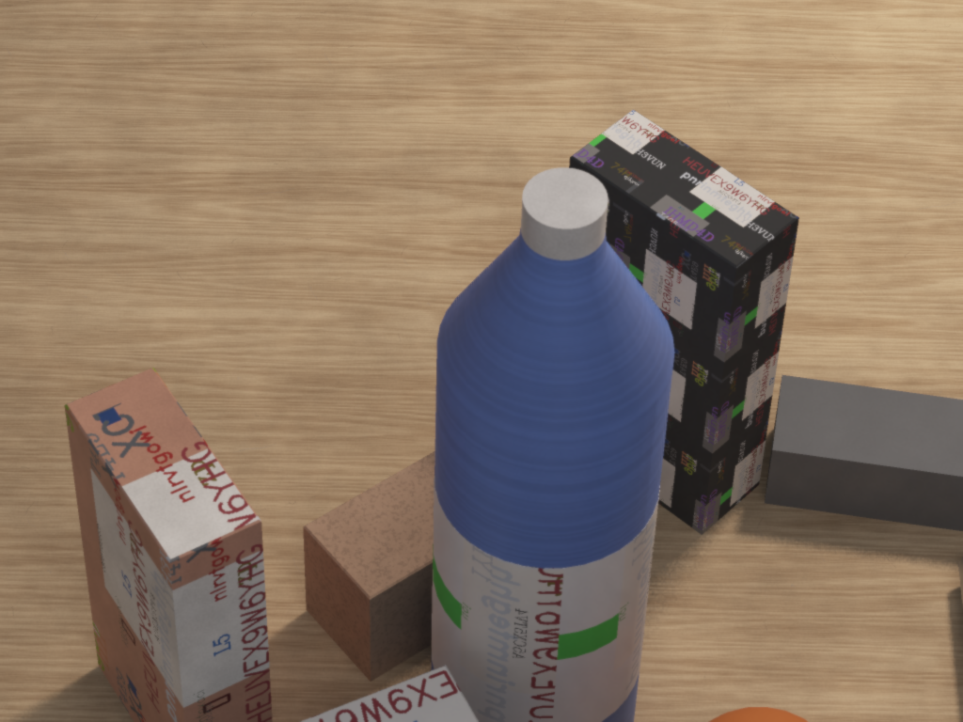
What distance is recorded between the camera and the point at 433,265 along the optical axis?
142.3 centimetres

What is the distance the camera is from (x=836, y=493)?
1317 mm

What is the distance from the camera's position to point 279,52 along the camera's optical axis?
1521 mm

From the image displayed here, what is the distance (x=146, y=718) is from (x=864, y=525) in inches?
13.34

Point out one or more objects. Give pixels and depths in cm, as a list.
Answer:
- bottle (548, 468): 106.4 cm

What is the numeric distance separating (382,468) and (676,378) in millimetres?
157

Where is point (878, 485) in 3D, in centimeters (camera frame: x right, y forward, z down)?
(17.8, 130.8, 5.6)

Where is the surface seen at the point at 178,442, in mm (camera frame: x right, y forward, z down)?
(-116, 1119, 31)

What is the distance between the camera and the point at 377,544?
1.233m

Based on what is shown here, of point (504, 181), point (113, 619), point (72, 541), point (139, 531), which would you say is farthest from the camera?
point (504, 181)

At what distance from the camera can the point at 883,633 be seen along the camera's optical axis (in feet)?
4.212

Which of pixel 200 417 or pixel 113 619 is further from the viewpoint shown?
pixel 200 417

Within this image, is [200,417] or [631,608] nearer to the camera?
[631,608]

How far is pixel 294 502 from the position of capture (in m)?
1.324

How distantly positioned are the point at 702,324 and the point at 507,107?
308 mm

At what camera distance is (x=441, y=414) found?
3.568 feet

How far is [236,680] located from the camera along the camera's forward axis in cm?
116.0

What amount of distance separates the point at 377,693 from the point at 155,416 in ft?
0.461
